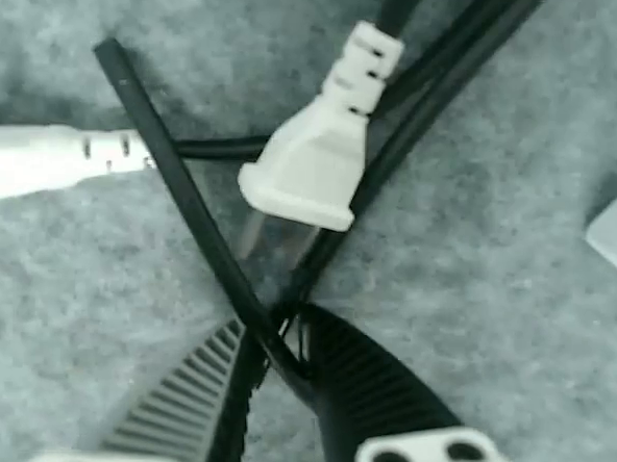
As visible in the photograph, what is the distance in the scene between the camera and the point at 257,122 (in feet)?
0.338

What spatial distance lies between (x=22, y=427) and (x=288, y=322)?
0.083 m

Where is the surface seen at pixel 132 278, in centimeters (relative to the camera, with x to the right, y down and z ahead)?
(-4.3, 1.2, 11.7)

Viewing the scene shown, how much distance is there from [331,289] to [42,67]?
81mm

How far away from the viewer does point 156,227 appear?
112 millimetres

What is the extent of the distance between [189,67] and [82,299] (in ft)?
0.207

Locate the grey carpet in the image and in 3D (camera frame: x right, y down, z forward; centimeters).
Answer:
[523, 330], at (5.7, 2.6, 12.4)

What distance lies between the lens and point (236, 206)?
0.110 meters

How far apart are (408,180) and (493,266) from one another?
3.2 centimetres

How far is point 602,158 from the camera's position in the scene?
0.107 metres

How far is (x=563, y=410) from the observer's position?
13.5cm

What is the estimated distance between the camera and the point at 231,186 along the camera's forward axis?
0.356ft

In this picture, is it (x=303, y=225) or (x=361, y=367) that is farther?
(x=303, y=225)

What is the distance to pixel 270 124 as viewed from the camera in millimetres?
103

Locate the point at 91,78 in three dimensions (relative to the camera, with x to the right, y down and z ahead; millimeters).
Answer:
(-45, -32, 99)

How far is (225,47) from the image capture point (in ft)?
0.320

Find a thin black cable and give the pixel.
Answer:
(191, 204)

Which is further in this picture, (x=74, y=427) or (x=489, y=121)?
(x=74, y=427)

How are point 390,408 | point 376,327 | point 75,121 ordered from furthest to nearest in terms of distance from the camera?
point 376,327 → point 75,121 → point 390,408
